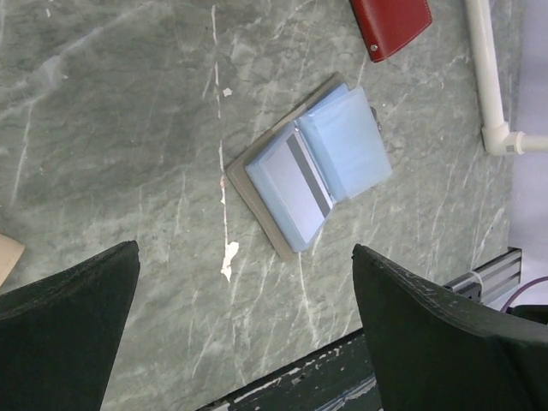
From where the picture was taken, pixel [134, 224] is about 25 centimetres away.
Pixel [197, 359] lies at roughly 30 centimetres from the camera.
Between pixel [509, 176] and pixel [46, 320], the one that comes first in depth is pixel [46, 320].
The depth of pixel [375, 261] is 12 centimetres.
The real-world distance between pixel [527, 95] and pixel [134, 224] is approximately 74 centimetres.
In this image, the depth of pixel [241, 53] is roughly 29 centimetres.
